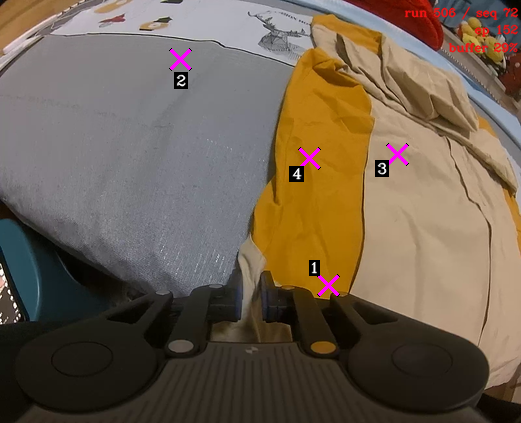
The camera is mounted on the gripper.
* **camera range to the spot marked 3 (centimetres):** 26.3
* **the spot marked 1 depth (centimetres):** 17.7
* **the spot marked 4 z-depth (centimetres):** 22.4
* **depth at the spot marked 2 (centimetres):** 28.8
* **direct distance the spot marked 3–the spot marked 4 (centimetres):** 13.7
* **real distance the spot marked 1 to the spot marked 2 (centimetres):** 34.6
